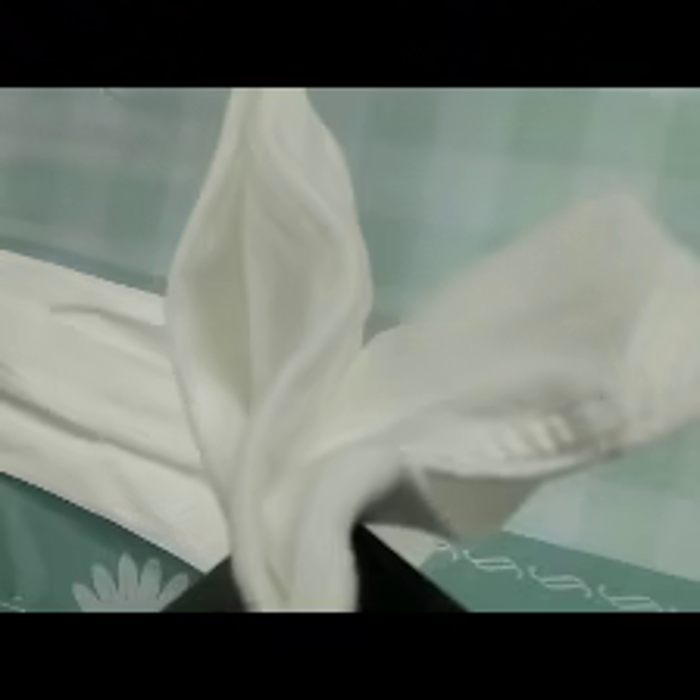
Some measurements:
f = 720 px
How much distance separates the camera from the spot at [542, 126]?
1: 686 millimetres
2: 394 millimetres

2

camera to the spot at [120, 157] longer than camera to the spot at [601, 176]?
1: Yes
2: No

1

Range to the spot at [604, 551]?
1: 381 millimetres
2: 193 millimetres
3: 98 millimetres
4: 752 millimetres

1

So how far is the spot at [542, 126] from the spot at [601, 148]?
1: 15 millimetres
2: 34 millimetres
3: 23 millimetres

2

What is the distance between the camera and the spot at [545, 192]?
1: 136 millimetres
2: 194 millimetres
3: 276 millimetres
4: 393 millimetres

4

